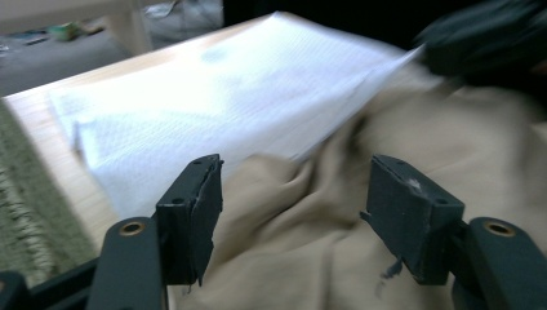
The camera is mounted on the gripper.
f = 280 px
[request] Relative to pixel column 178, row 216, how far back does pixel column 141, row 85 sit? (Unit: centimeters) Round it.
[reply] 32
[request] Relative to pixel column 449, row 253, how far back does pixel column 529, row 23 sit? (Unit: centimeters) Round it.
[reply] 5
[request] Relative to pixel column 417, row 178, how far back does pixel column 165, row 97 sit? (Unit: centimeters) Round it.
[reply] 29
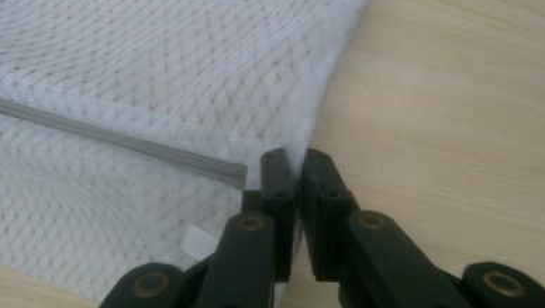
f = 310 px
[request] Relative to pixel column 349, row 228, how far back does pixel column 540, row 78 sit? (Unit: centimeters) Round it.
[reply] 8
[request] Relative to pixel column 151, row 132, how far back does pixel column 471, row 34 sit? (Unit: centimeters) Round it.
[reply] 3
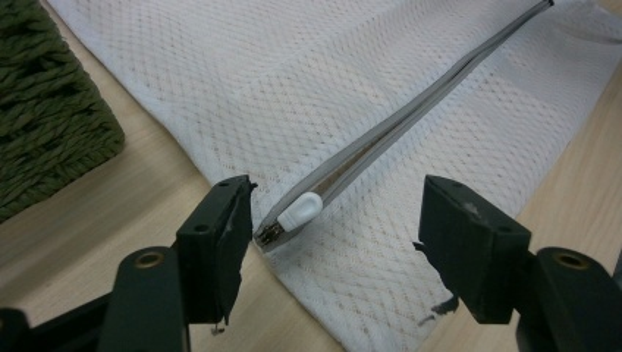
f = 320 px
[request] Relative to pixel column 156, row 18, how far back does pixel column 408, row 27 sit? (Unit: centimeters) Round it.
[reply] 3
